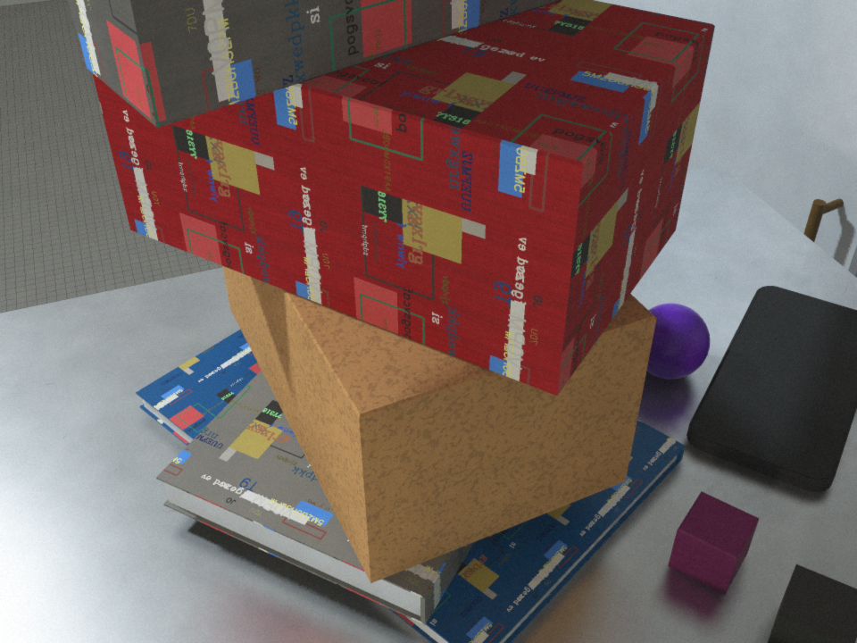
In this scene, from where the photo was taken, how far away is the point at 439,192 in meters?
0.292

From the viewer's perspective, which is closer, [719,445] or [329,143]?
[329,143]

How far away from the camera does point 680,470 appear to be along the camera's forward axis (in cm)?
45.1

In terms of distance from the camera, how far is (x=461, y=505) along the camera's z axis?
0.363 metres

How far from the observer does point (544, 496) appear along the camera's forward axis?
0.385 m

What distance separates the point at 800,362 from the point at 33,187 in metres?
2.040

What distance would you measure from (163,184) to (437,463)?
150 mm

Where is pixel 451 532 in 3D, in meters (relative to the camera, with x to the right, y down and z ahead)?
(0.009, 0.083, 0.371)

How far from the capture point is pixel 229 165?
337mm

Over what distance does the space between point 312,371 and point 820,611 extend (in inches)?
8.43

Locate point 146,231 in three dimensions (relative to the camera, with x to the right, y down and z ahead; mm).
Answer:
(-116, -37, 388)

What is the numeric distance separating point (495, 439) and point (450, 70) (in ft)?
0.438

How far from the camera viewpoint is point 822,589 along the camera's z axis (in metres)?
0.367

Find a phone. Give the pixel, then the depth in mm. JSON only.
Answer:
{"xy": [784, 390], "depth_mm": 482}

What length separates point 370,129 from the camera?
29.3 cm

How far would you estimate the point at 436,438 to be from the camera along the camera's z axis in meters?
0.333

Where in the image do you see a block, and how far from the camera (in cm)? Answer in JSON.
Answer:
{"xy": [712, 542], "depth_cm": 38.6}

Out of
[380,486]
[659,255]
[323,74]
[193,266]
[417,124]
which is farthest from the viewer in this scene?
[193,266]

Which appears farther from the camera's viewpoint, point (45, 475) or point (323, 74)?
point (45, 475)
